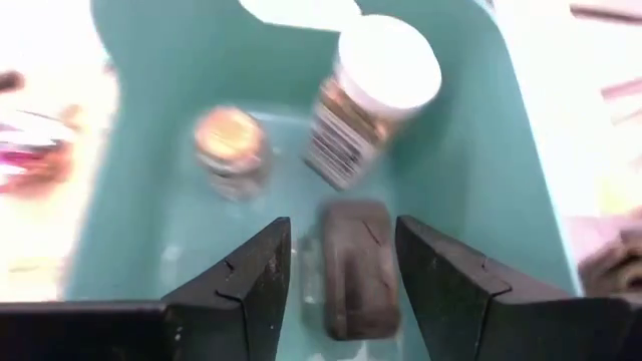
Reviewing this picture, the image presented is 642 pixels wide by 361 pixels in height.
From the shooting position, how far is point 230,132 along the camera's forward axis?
0.554 feet

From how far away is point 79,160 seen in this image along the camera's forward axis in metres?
0.22

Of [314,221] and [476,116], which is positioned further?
[314,221]

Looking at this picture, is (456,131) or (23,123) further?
(23,123)

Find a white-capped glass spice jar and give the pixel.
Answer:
(366, 95)

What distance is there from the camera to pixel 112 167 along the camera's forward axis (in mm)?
152

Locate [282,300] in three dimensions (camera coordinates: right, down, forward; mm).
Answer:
(-10, 34, 90)

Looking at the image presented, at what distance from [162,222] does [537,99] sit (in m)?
0.33

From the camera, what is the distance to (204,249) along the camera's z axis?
20.8 centimetres

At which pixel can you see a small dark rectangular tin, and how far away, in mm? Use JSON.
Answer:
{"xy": [356, 265], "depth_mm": 175}

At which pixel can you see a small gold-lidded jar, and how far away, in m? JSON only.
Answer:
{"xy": [232, 141], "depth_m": 0.168}

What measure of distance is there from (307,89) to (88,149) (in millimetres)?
156

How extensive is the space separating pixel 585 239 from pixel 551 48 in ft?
0.63

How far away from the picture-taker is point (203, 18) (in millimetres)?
169

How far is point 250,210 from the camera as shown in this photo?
0.22 meters

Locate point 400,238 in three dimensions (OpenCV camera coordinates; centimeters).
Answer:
(2.8, 2.1, 11.3)

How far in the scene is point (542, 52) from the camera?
31.5 centimetres

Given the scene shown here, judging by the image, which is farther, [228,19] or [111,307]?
[228,19]

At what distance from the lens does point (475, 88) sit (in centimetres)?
16.3

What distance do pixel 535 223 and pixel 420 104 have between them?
67 mm
